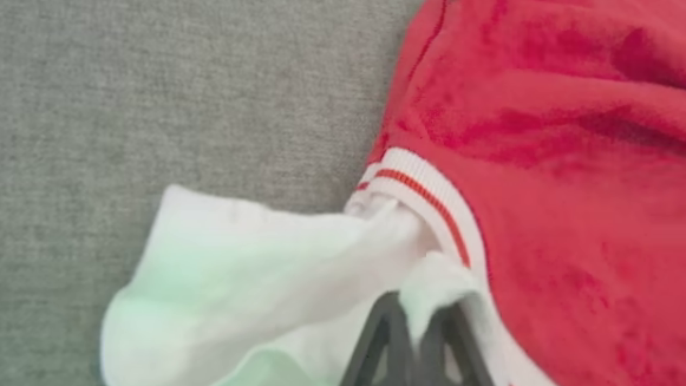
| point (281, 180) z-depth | 0.15 m |
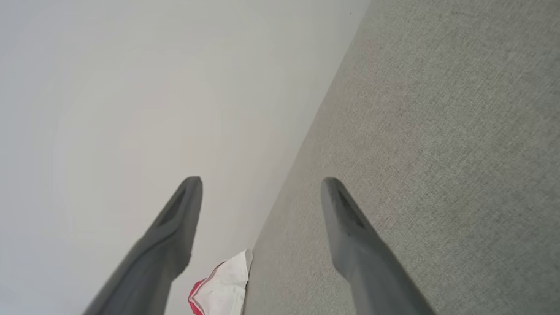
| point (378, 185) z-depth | 0.24 m |
